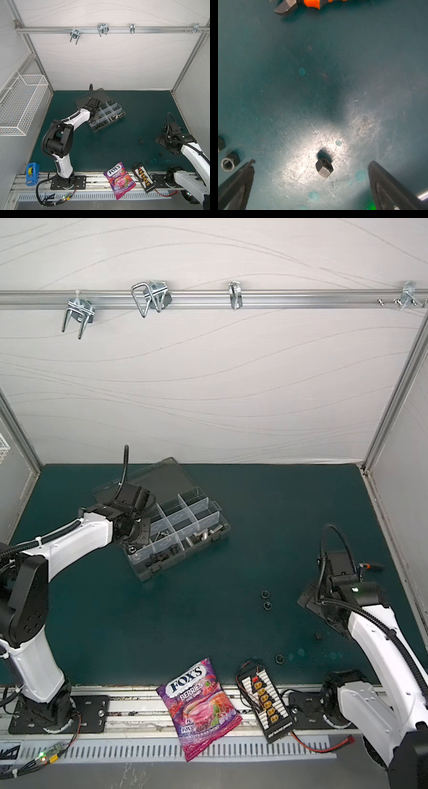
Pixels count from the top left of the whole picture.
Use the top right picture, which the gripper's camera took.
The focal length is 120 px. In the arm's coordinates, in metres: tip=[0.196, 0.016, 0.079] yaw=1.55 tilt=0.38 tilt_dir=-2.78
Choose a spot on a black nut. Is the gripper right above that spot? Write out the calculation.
Black nut: at (324, 167)
Spot straight below the gripper: (316, 134)
Gap right in the picture ≈ 0.012 m
Gap up in the picture ≈ -0.033 m
Picture right, in the arm's axes = (cos(yaw), sin(yaw)) = (cos(1.55), sin(1.55)) = (0.021, 1.000)
Picture up, in the arm's axes = (-sin(yaw), cos(yaw)) = (-1.000, 0.021)
Move = gap right * picture right + gap up * picture up = 0.012 * (0.021, 1.000) + (-0.033) * (-1.000, 0.021) = (0.033, 0.011) m
New position = tip + move = (0.196, 0.016) + (0.033, 0.011) = (0.229, 0.027) m
Length of the move = sqrt(0.033^2 + 0.011^2) = 0.035 m
Lined up (within 0.02 m)? 0.035 >= 0.02, so no
